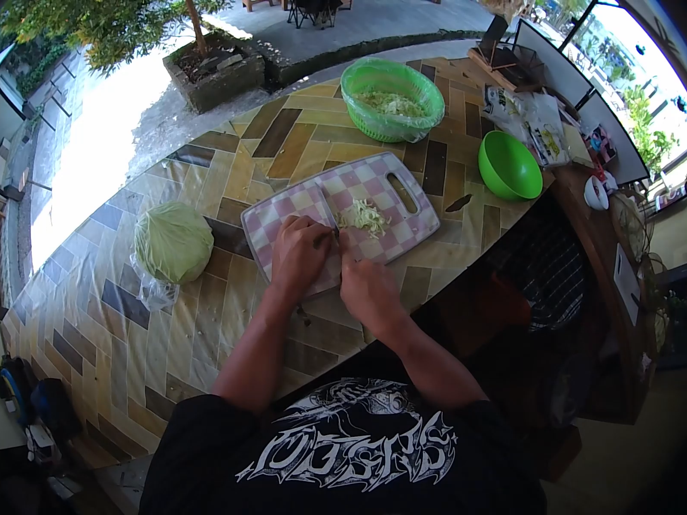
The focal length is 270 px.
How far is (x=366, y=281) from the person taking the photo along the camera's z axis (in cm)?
38.3

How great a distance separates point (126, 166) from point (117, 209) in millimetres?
1776

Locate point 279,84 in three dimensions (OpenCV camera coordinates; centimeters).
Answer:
(-57.1, -160.1, 200.4)

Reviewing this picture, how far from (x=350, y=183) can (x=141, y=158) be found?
210.2cm

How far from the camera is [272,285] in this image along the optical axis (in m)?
0.401

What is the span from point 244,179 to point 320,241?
0.745 ft

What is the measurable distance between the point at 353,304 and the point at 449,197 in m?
0.341

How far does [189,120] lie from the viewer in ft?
5.662

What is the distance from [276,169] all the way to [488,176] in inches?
19.00

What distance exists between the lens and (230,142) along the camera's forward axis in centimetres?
53.4

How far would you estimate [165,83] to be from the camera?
5.793 ft

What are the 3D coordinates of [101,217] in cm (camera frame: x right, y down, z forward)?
(-61.0, -9.7, 45.2)

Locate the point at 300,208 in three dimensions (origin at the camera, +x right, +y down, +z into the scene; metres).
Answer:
(-0.082, -0.094, 0.498)

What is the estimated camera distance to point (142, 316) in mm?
407

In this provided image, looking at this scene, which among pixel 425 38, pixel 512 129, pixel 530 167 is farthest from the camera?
pixel 425 38

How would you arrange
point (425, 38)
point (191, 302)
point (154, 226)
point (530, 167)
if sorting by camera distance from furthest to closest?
1. point (425, 38)
2. point (530, 167)
3. point (191, 302)
4. point (154, 226)

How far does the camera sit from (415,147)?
57.9cm

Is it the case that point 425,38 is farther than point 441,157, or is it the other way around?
point 425,38

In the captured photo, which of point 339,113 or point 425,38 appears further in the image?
point 425,38

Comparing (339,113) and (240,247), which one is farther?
(339,113)

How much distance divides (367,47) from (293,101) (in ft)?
7.902

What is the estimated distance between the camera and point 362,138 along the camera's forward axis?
1.863ft

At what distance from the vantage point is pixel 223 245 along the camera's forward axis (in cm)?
46.9
